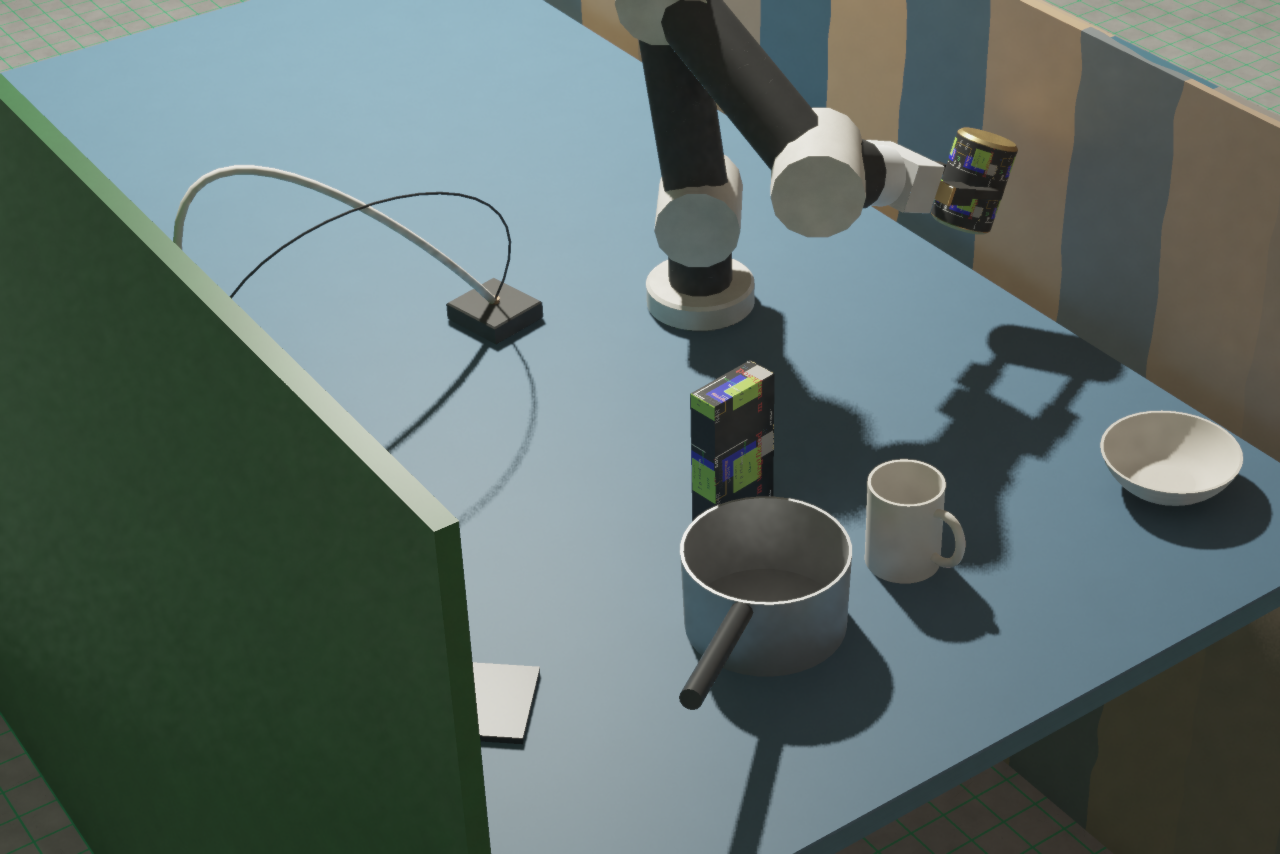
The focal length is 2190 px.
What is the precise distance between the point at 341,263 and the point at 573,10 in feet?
2.66

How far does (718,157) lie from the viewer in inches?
101.04

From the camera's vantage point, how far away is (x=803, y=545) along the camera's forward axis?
7.380 ft

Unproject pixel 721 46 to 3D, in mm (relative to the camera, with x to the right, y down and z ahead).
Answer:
(89, -417, 2397)

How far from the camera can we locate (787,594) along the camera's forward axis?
224.7 centimetres

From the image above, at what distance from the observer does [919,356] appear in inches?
102.42

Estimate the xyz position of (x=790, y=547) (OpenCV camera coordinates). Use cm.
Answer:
(15.5, 12.4, 225.9)

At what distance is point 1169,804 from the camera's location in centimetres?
285.7

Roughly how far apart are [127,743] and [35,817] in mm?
603

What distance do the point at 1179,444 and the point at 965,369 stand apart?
28.0 cm

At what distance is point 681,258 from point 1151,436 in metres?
0.59

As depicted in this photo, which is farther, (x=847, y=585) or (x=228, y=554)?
(x=847, y=585)

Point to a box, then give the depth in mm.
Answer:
[732,438], 2253 mm

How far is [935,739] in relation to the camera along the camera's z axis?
2.08 metres

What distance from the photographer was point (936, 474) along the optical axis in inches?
88.58

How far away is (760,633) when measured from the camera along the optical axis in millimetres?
2119

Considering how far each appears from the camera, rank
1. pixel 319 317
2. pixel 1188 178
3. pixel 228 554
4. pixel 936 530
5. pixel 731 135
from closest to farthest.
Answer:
pixel 228 554 → pixel 936 530 → pixel 1188 178 → pixel 319 317 → pixel 731 135

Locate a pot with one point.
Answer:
[762,569]

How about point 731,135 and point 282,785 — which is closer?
point 282,785
